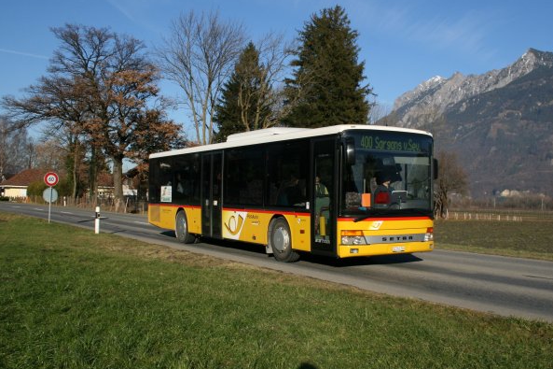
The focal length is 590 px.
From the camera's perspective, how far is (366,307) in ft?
25.4

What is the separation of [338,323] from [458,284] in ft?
17.0

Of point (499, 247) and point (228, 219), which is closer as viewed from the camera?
point (228, 219)

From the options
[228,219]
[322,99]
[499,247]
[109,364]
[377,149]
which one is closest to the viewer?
[109,364]

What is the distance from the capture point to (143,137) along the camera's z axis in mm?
52584

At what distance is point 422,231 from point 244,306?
22.4 feet

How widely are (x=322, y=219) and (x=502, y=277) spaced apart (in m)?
4.05

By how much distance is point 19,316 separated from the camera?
266 inches

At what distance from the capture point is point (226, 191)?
1747cm

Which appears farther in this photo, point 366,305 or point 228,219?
point 228,219

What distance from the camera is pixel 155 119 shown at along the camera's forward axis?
174 ft

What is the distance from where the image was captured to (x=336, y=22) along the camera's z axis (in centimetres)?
5018

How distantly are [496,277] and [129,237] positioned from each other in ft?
42.5

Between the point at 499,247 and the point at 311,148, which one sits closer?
the point at 311,148

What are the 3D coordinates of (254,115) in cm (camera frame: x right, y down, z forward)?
(-180, -565, 4830)

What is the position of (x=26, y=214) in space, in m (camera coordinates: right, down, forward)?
(-16.64, 2.01, 40.19)

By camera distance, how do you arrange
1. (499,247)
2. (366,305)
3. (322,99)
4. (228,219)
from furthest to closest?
1. (322,99)
2. (499,247)
3. (228,219)
4. (366,305)

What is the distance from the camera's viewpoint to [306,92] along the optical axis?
152 ft

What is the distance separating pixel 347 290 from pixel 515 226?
42759mm

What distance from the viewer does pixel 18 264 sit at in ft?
35.9

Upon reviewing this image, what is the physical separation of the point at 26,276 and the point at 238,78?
37901 millimetres

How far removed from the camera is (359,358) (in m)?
5.35

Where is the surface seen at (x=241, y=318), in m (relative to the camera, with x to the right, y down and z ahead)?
(-0.40, 1.57, 6.88)
